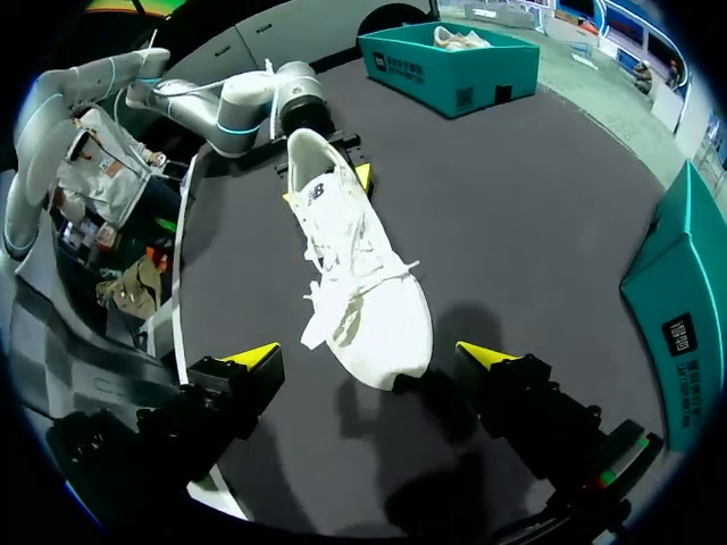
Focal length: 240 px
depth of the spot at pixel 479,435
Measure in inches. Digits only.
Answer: 6.8
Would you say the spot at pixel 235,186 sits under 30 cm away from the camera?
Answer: no
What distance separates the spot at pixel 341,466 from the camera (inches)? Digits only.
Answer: 7.5
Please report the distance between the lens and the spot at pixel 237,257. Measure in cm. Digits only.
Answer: 35.4
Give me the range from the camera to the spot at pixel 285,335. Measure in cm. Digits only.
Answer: 27.4
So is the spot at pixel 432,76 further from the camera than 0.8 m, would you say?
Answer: no
